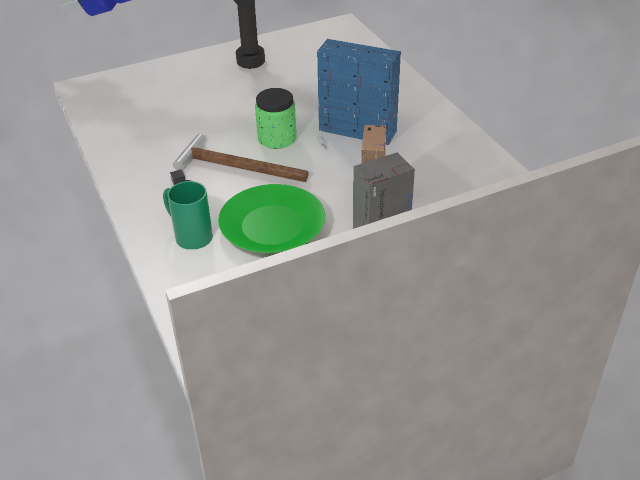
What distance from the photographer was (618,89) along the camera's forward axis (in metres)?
3.214

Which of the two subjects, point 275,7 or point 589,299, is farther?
point 275,7

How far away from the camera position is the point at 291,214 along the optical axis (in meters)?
1.621

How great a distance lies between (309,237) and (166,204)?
28.8cm

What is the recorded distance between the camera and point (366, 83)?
1721 mm

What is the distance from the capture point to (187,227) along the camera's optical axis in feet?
4.974

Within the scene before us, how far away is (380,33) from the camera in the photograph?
3.607 metres

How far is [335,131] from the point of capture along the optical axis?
1.833 m

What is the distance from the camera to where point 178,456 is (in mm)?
1980

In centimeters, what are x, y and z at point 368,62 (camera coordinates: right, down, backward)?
(10.1, -37.0, -168.7)

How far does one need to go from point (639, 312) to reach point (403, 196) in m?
1.153

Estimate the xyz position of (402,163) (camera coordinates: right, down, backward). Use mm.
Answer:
(150, -139, -1473)

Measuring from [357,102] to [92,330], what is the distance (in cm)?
106.2

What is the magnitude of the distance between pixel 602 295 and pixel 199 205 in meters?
0.770

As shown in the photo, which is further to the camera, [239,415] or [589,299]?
[589,299]

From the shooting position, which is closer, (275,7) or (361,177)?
(361,177)

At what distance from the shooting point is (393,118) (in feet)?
5.853
